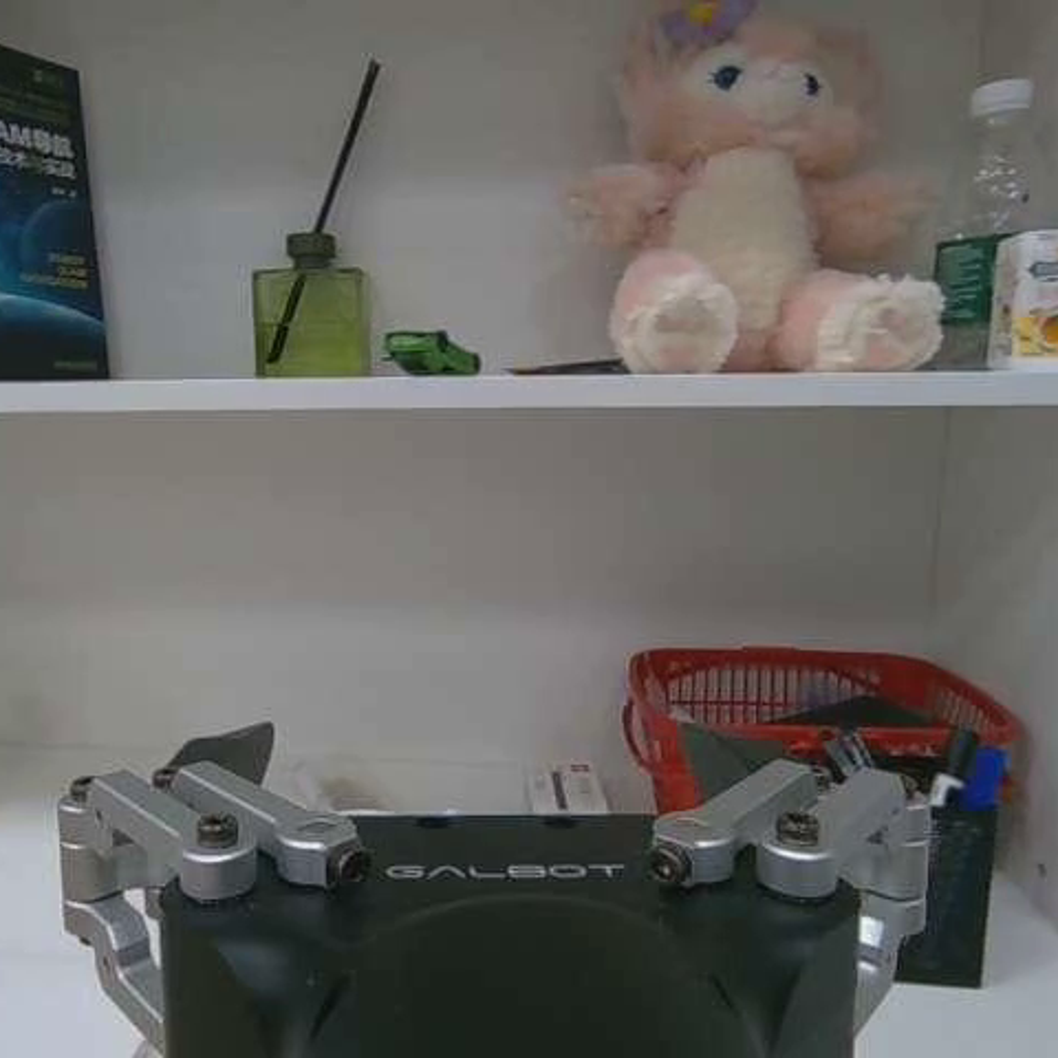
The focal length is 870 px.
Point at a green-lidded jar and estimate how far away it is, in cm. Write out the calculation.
Location: (311, 322)
Edges: (254, 305), (366, 305)
Span in pixels = 366 - 254 = 112 px
Actual span ≈ 9.3 cm
Distance from the camera = focal length × actual span / span in pixels = 870 × 9.3 / 112 = 72.2 cm
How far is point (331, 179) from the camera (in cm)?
69.1
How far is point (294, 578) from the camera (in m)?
0.781
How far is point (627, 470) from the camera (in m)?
0.732
